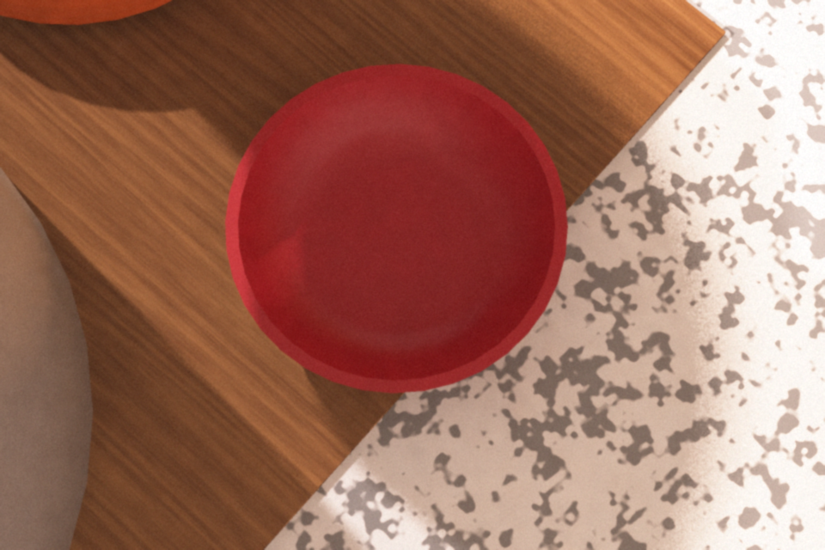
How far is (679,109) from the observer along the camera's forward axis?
1.283ft

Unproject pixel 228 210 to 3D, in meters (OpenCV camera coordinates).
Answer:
(-0.043, -0.015, 0.363)

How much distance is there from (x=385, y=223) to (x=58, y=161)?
0.08 meters

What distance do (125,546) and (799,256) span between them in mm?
178

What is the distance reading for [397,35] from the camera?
1.293 feet

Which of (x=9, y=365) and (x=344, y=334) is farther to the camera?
(x=344, y=334)

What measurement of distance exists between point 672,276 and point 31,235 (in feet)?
0.51

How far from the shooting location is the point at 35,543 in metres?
0.33

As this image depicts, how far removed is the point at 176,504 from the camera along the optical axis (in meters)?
0.36

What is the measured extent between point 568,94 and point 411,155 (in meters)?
0.04

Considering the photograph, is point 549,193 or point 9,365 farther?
point 549,193

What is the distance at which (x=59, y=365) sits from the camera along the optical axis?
1.095 feet

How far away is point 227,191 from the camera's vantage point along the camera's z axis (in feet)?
1.26

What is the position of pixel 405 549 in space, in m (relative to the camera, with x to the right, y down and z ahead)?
(-0.002, 0.065, 0.364)

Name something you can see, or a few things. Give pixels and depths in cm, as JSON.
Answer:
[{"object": "bowl", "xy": [396, 228], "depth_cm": 37.7}]

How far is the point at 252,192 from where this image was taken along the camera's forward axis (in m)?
0.37

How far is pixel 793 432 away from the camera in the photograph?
370 millimetres
